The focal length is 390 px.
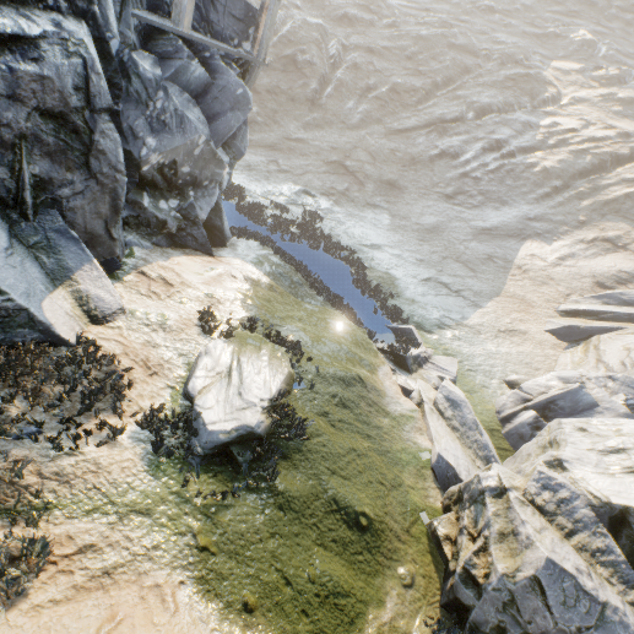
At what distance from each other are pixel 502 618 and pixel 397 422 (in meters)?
5.14

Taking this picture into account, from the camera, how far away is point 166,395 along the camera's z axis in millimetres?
7520

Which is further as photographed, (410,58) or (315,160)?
(410,58)

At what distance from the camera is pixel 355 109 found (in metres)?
35.0

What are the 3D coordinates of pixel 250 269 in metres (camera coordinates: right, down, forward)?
(-2.44, -1.70, 14.59)

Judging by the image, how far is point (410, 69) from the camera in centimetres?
4087

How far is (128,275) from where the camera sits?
9.56 metres

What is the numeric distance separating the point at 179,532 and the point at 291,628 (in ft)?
7.00

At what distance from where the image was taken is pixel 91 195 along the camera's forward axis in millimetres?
8292

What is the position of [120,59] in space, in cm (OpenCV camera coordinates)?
(-449, -584, 941)

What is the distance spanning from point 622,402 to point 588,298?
1091 centimetres

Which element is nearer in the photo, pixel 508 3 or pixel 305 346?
pixel 305 346

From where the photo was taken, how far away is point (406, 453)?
987 cm

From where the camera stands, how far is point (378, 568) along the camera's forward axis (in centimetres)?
694

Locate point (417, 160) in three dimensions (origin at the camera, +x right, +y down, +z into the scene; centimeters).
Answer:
(787, -1215, 3179)

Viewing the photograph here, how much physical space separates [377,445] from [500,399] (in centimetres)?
713

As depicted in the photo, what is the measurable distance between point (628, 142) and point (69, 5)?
42.8 m

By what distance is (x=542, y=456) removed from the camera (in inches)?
385

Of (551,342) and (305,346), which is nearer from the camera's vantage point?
(305,346)

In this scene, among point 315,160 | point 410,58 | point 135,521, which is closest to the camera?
point 135,521

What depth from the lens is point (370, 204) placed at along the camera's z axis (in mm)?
27133

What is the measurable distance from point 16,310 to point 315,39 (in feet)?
133

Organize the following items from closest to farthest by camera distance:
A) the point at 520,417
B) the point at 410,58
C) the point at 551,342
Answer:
the point at 520,417 < the point at 551,342 < the point at 410,58
